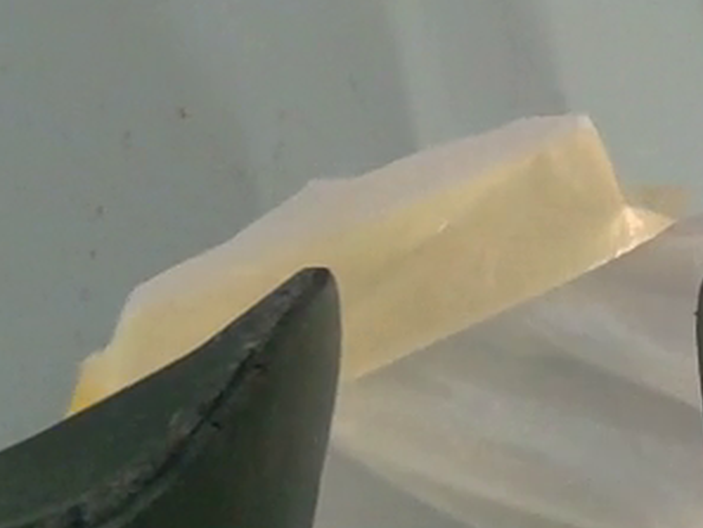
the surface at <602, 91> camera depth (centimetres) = 69
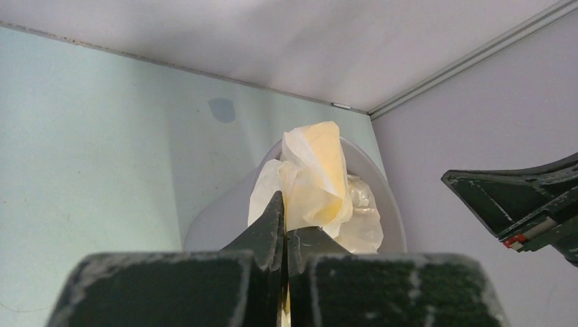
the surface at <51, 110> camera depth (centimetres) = 43
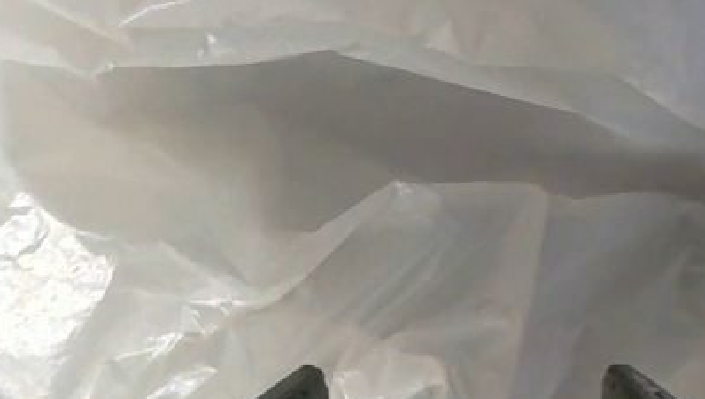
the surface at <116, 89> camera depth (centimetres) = 18
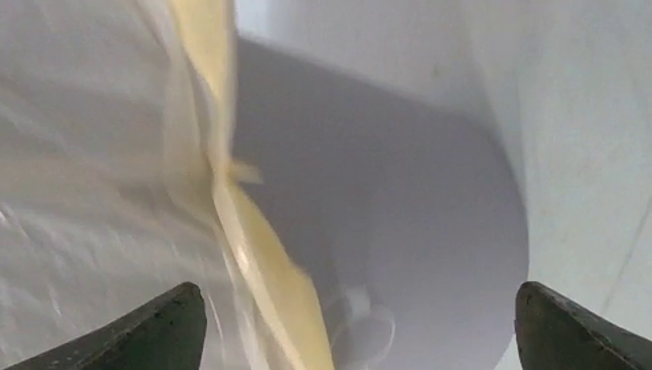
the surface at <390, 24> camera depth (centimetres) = 41
